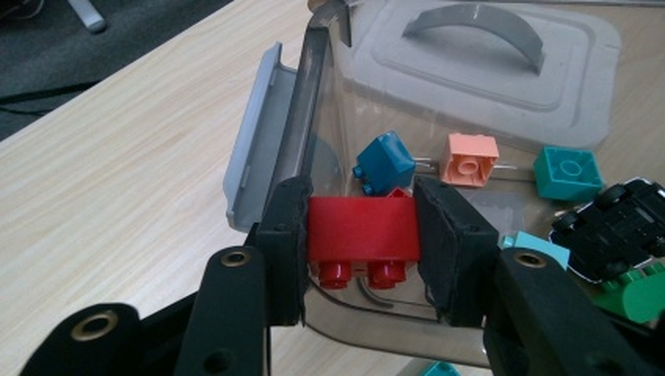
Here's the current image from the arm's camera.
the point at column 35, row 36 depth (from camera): 1342 millimetres.
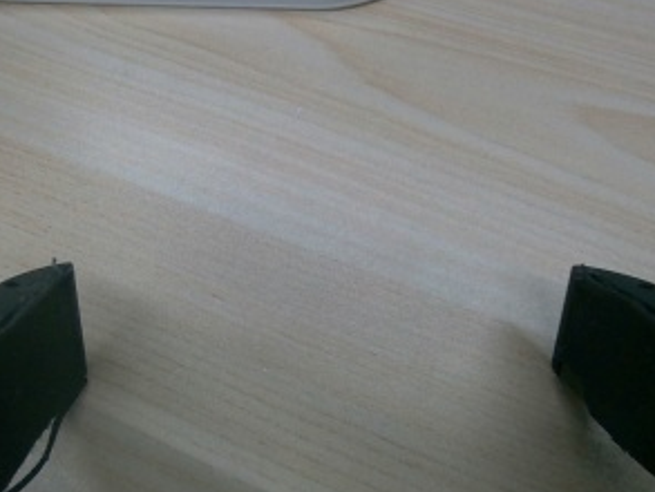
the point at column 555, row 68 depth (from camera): 143 millimetres.
